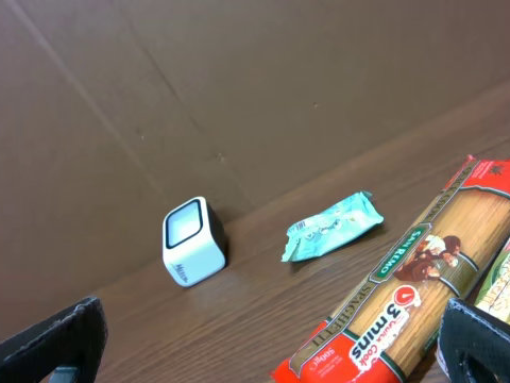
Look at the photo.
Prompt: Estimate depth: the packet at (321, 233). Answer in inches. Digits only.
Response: 17.2

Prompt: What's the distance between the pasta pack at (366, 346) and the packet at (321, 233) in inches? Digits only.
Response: 7.5

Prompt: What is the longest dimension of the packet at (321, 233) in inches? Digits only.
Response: 4.9

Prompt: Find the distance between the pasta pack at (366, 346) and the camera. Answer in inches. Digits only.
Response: 10.0

